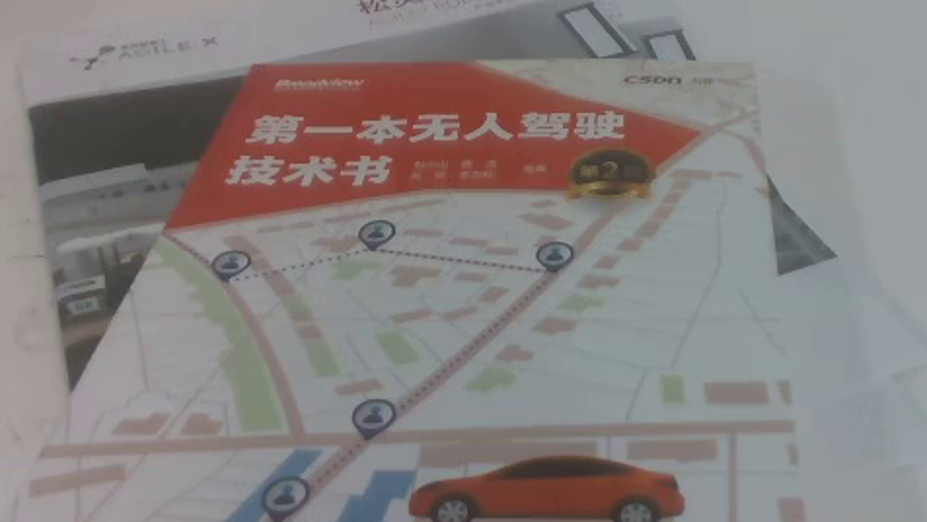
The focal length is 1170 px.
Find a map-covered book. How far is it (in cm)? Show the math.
Position in the image: (431, 433)
Edges: (67, 422), (790, 383)
Span in pixels = sqrt((790 - 67)^2 + (422 - 383)^2) = 724 px
Real span ≈ 17.7 cm
Depth = focal length * real span / span in pixels = 1170 * 17.7 / 724 = 28.6 cm
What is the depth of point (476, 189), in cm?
35.4
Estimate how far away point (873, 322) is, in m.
0.329
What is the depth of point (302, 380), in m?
0.297
